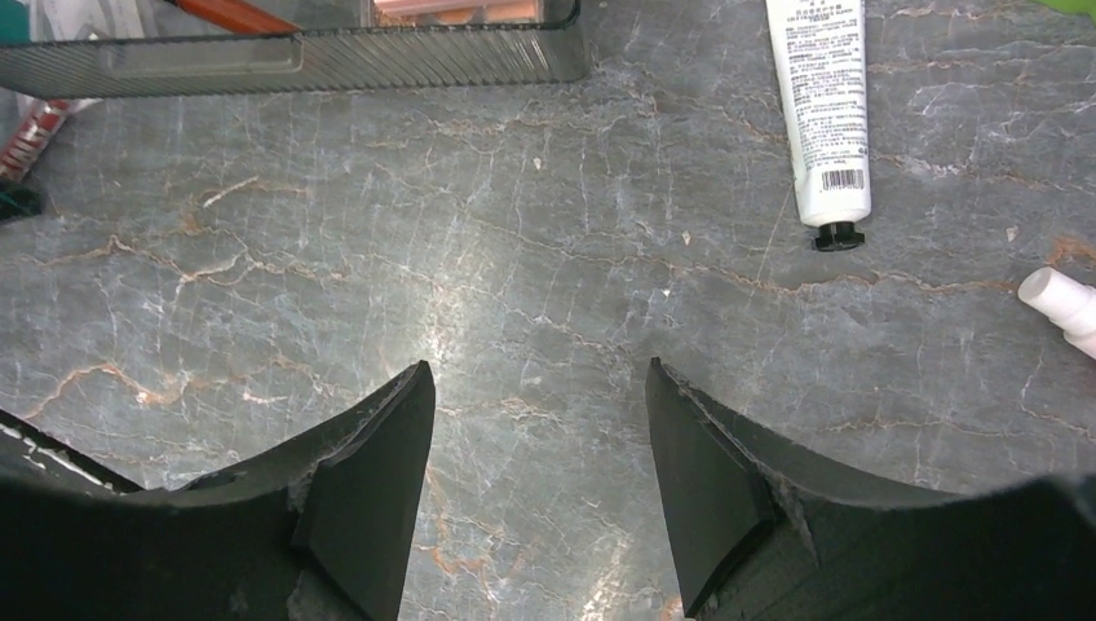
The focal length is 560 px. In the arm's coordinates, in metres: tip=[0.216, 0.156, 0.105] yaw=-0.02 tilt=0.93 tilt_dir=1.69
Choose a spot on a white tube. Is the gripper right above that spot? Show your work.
White tube: pixel (816, 29)
Spot straight below the gripper: (581, 357)
Gap right in the image ≈ 0.094 m
Gap up in the image ≈ 0.132 m
Image right, in the arm's axes = (cos(yaw), sin(yaw)) = (cos(-0.02), sin(-0.02)) = (1.000, -0.020)
Image up, in the arm's axes = (-sin(yaw), cos(yaw)) = (0.020, 1.000)
Move = gap right * image right + gap up * image up = 0.094 * (1.000, -0.020) + 0.132 * (0.020, 1.000) = (0.097, 0.130) m
New position = tip + move = (0.216, 0.156) + (0.097, 0.130) = (0.313, 0.286) m
Length of the move = sqrt(0.097^2 + 0.130^2) = 0.162 m
Lined up (within 0.02 m)? 0.162 >= 0.02, so no
